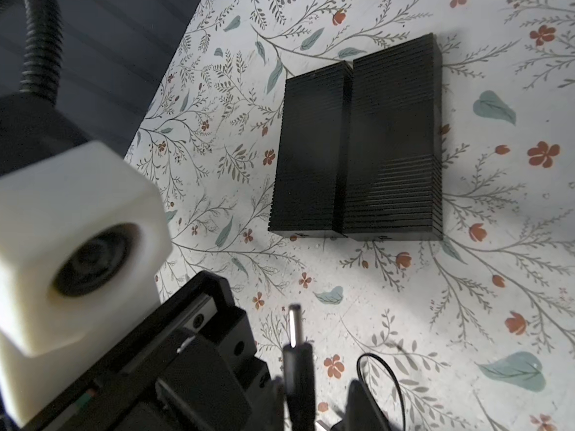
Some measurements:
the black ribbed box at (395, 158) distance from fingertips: 176 millimetres.
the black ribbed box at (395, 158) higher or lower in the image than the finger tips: Higher.
